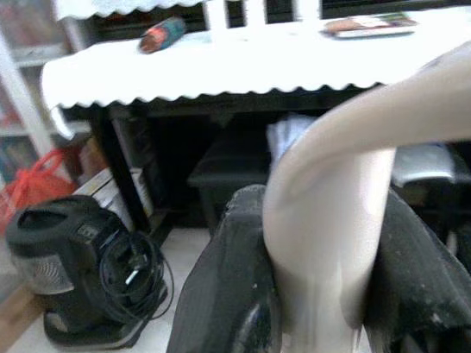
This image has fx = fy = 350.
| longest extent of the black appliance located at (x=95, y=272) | 441 millimeters |
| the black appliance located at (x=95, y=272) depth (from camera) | 863 millimeters |
